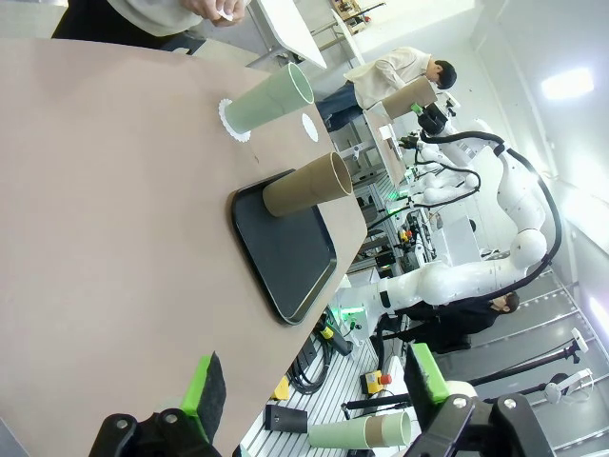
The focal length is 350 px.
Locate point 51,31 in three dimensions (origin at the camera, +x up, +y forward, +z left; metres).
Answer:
(0.978, 1.157, 1.238)

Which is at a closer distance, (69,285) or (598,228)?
(69,285)

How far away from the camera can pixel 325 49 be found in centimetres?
383.7

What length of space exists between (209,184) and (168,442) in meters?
0.486

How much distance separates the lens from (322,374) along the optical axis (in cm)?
92.1

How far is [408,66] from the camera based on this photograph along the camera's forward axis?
7.789ft

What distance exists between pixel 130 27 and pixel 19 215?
591 mm

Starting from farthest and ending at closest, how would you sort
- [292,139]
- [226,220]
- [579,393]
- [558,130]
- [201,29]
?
[558,130] → [579,393] → [201,29] → [292,139] → [226,220]

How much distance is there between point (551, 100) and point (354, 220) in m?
3.160

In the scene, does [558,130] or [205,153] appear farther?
[558,130]

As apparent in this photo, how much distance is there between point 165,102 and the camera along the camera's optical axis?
0.491m

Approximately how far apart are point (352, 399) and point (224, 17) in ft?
3.697

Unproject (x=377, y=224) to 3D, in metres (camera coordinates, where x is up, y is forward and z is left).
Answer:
(0.045, 2.470, -0.541)

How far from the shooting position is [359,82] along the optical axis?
252.8 centimetres

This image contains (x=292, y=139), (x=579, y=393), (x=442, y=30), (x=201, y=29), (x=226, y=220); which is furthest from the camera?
(x=442, y=30)

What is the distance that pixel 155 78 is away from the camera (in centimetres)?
48.2

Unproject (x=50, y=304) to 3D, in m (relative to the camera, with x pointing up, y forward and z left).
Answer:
(-0.070, 0.259, 0.239)

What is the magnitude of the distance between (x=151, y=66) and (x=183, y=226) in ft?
0.904

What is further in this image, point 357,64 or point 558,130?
point 357,64

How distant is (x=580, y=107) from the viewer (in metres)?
2.245

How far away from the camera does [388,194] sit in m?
2.804

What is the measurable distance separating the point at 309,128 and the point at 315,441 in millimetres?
895

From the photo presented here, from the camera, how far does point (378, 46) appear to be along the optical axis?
363.3 centimetres
